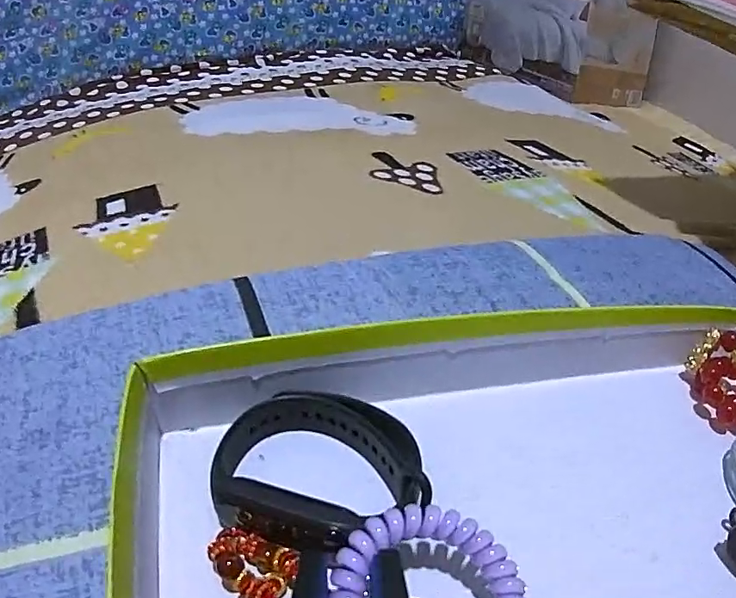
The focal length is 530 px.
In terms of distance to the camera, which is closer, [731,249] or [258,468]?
[258,468]

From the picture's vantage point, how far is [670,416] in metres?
0.196

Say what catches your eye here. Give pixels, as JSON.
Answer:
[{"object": "purple coil bracelet", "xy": [440, 571]}]

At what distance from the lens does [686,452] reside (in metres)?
0.179

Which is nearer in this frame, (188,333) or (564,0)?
(188,333)

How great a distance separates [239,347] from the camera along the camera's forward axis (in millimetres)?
167

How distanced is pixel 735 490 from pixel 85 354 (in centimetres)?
27.4

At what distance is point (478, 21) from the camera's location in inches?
48.56

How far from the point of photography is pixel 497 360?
196mm

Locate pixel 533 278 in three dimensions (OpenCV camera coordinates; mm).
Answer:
(86, -13, 269)

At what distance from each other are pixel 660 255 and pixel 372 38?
1.130m

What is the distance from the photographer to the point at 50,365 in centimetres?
20.0

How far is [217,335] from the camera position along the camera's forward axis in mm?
218

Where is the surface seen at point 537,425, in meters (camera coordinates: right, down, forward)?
(0.063, 0.045, 0.186)

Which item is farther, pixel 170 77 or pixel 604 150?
pixel 170 77

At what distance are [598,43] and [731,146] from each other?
1.286 ft

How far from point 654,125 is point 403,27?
649 mm

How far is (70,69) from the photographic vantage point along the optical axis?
0.943 m
